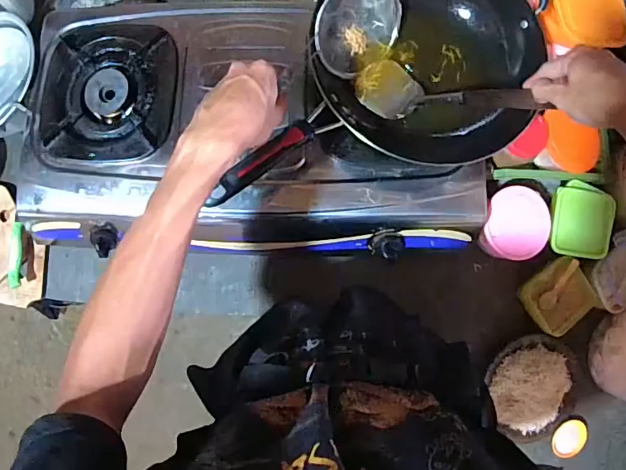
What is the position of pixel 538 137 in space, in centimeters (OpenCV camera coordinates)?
(36.3, -14.8, 75.0)

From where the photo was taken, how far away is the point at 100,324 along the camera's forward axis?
0.37 m

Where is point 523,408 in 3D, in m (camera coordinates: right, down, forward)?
(0.343, 0.296, 0.758)

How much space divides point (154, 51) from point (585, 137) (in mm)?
691

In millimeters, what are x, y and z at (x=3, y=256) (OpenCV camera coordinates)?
(-514, 51, 736)

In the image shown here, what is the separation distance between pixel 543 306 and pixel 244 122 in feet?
1.96

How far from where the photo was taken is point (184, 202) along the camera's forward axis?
389mm

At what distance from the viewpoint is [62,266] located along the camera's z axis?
30.54 inches

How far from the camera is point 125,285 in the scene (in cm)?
37.8

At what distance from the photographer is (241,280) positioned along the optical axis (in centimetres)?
78.9

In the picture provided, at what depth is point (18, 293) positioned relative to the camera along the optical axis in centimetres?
73.8

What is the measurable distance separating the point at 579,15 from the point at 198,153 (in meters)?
0.64

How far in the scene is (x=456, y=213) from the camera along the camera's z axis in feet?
2.32

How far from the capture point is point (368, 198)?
0.69 metres

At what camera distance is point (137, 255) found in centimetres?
38.5
